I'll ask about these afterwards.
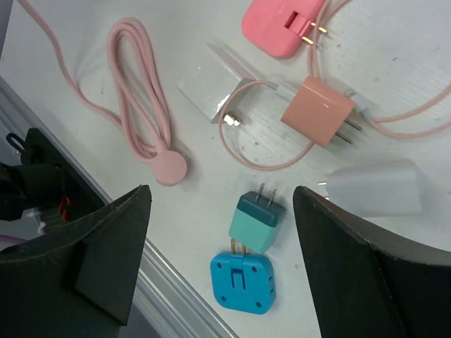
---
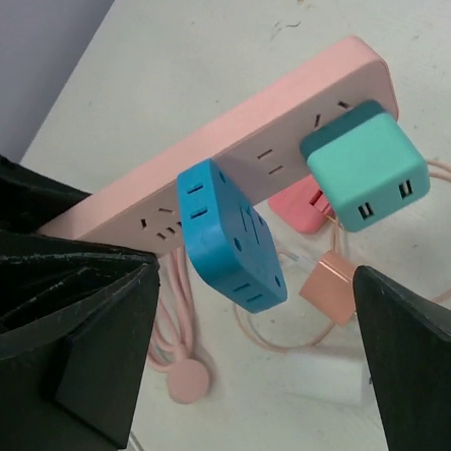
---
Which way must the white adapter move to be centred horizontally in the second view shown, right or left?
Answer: left
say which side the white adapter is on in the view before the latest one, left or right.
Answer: right
